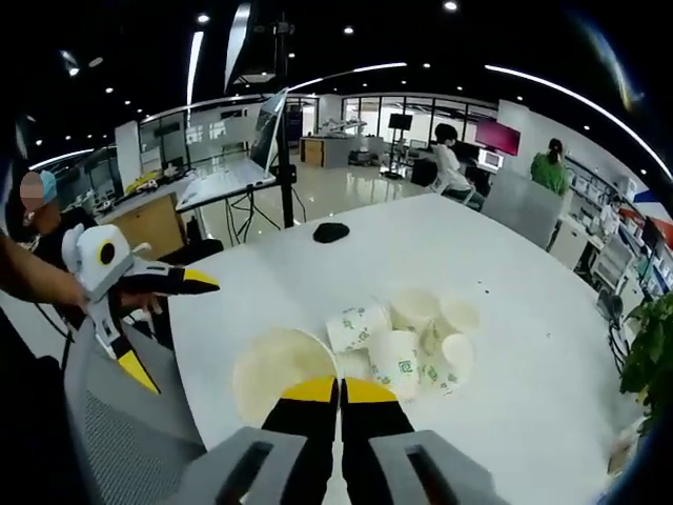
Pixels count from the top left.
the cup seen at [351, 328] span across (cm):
6
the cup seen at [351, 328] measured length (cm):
8
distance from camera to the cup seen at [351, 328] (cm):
29
